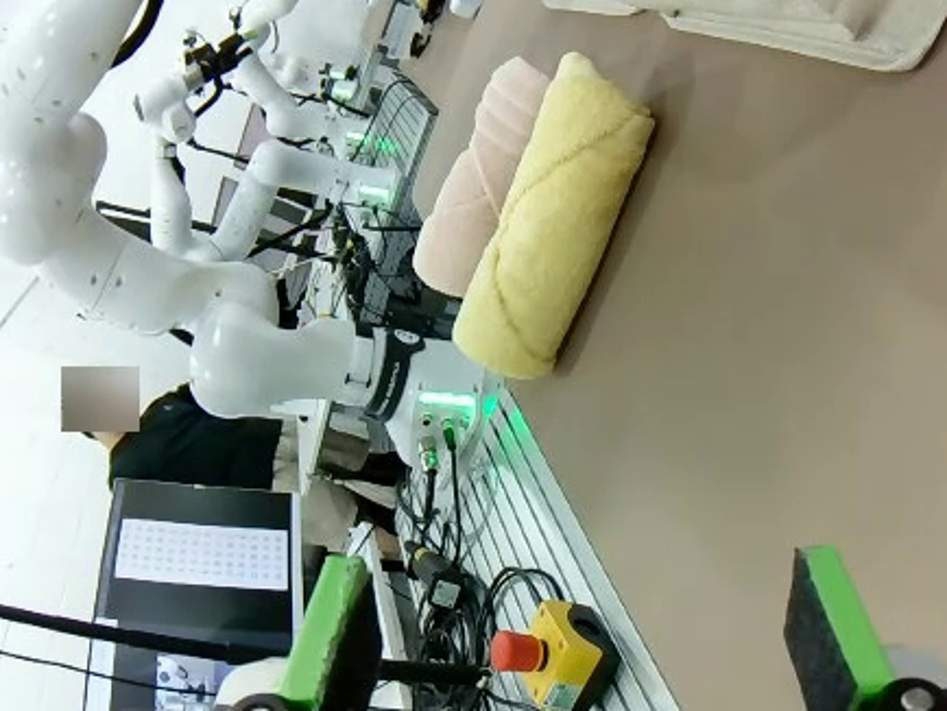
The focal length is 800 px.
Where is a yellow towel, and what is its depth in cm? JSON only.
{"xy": [583, 155], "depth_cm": 50.4}
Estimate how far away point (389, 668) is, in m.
0.784
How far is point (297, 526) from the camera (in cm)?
137.1
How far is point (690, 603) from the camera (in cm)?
39.0
